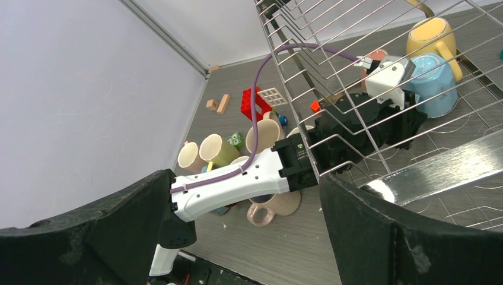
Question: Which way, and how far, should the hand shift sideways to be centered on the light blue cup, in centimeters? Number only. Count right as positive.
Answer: 30.2

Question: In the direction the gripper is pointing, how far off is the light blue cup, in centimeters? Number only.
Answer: 25.7

